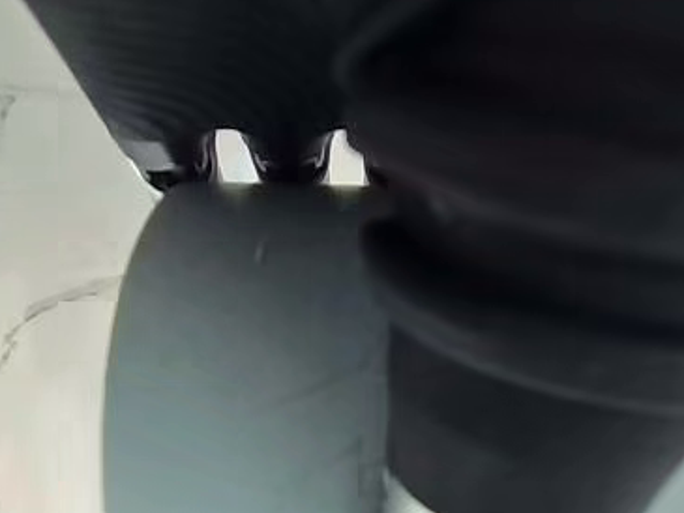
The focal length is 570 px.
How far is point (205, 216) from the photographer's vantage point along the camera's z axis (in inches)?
3.94

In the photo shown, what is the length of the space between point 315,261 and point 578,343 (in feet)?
0.16

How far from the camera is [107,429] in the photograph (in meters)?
0.09

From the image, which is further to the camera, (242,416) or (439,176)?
(242,416)

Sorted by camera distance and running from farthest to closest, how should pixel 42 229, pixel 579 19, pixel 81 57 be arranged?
pixel 42 229, pixel 81 57, pixel 579 19

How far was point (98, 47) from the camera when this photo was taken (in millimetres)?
78

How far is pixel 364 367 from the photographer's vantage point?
0.276 ft

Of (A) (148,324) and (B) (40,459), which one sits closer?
(A) (148,324)

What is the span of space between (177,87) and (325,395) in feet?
0.15

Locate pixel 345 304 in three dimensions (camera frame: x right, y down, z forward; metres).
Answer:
(0.001, 0.007, 0.087)

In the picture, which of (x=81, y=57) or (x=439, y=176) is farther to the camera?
(x=81, y=57)

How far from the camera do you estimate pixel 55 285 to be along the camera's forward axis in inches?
19.82

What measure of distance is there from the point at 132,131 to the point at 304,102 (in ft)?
0.10

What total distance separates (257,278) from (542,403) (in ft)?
0.17

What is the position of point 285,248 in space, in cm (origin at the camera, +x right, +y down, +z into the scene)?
(-0.9, -0.1, 9.4)

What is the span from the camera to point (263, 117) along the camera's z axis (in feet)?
0.28

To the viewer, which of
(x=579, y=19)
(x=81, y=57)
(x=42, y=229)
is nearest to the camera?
(x=579, y=19)

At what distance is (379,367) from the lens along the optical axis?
84mm

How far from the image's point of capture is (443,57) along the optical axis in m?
0.06

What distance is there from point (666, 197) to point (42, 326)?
54.3 centimetres

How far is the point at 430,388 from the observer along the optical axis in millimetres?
61

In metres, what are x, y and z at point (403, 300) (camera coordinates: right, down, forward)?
(0.007, 0.005, 0.059)

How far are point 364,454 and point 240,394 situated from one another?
0.069 feet
